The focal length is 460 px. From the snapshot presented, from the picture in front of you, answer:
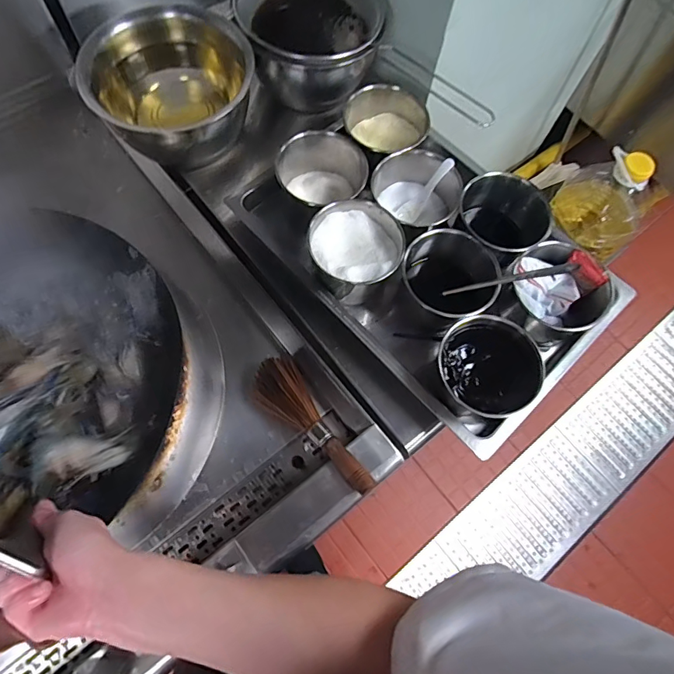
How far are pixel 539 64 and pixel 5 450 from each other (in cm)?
140.2

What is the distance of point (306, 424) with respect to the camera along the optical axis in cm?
71.9

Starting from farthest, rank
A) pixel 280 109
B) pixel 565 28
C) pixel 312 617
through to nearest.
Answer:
pixel 565 28
pixel 280 109
pixel 312 617

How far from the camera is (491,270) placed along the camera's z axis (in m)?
0.748

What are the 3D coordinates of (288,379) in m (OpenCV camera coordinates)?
(-0.079, 0.070, 0.746)

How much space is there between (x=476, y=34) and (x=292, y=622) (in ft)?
4.881

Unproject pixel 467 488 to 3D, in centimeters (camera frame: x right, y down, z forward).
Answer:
(42.3, 49.1, 148.4)

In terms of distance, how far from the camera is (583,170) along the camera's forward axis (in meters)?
1.439

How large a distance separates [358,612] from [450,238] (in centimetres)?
56.8

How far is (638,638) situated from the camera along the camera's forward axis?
0.265m

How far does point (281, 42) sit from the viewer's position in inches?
33.09

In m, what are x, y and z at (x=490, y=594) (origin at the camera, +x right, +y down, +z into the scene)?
(0.112, 0.188, 0.333)

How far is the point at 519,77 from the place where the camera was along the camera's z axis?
1.251 m

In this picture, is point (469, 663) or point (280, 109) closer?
point (469, 663)

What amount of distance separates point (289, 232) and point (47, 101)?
0.549 m

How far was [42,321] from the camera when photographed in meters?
0.669

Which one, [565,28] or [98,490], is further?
[565,28]

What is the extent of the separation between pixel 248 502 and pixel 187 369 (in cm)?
23.4

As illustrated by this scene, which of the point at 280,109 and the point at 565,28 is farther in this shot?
the point at 565,28

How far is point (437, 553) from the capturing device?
4.611 ft

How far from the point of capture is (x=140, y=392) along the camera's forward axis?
2.105 ft

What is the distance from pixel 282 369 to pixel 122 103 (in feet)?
1.745

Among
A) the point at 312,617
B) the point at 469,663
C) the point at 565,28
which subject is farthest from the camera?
the point at 565,28
